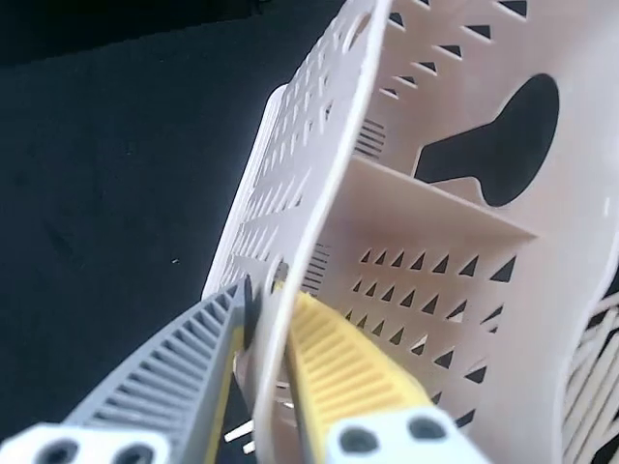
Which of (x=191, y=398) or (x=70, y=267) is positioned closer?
(x=191, y=398)

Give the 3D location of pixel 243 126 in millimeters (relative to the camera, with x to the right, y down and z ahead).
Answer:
(-41, -74, 325)

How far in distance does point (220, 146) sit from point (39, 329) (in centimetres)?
17.0

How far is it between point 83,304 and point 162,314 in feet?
0.18

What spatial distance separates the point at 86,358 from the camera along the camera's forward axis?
0.27 metres

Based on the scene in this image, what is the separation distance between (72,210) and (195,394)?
0.898ft

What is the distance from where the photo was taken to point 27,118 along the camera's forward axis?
0.35m

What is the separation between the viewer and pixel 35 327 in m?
0.28

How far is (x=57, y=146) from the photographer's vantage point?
336mm

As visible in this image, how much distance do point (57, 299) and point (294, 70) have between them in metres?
0.23

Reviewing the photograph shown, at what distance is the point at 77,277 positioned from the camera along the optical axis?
0.29 m

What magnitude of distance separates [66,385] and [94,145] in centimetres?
17.1

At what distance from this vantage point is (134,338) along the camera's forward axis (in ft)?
0.90

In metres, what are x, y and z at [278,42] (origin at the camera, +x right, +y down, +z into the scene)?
(-0.016, -0.146, 0.350)

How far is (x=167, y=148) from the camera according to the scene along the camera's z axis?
1.067ft

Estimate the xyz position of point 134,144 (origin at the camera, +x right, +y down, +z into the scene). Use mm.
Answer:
(-122, -61, 330)

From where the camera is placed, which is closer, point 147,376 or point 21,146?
point 147,376

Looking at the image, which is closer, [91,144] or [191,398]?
[191,398]

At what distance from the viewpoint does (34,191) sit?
32.3 cm

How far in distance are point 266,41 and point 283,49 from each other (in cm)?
1.7

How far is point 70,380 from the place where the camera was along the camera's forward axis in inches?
10.65
